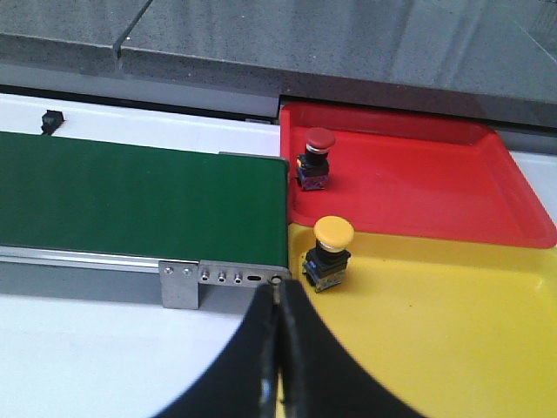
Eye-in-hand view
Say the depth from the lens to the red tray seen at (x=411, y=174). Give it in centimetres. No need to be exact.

59 cm.

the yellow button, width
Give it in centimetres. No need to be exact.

4 cm.

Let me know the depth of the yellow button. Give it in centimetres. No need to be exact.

40 cm.

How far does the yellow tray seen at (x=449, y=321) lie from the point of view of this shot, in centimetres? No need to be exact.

43 cm.

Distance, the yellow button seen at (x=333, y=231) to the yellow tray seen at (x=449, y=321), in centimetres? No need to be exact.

15 cm.

